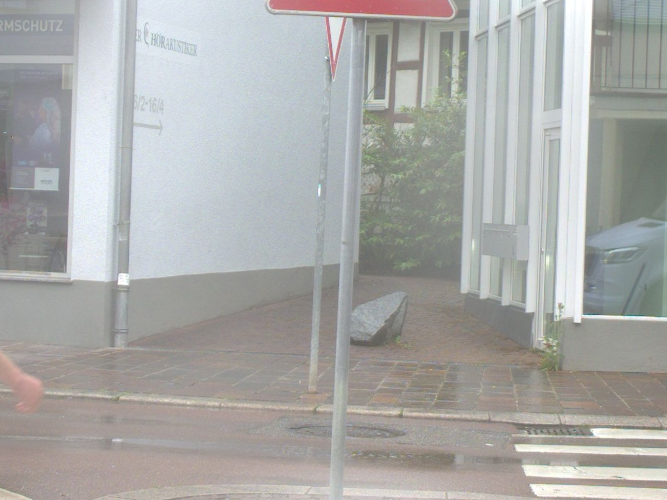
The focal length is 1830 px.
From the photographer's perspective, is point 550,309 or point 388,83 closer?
point 550,309

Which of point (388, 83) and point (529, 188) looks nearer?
point (529, 188)

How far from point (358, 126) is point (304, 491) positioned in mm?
14630

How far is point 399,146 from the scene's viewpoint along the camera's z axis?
26.7 meters

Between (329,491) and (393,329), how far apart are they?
7914 millimetres

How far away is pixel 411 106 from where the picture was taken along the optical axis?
95.7 feet

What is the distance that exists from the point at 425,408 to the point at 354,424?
0.94 m

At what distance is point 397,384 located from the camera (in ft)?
48.8

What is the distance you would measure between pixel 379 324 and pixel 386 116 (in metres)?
9.40

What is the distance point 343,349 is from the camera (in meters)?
17.2

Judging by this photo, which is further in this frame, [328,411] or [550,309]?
[550,309]

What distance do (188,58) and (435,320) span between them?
4174 mm

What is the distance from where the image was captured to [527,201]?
18667mm

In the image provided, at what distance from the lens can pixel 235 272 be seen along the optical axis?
19.6m

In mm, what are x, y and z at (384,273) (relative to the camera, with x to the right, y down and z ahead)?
(742, 345, 26490)

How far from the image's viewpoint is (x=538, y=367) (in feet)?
53.9

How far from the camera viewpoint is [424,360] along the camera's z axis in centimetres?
1671

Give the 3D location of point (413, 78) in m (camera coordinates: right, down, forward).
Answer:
(1.28, -2.73, 29.21)

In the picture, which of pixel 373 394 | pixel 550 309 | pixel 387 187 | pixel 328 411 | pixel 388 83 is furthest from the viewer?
pixel 388 83

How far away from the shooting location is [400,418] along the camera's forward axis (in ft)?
43.3

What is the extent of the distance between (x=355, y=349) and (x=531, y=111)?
3.28m

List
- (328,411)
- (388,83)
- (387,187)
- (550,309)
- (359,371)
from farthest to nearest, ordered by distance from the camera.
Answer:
(388,83) → (387,187) → (550,309) → (359,371) → (328,411)

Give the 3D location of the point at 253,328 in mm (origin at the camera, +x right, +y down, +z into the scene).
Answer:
(-815, 804, 18707)
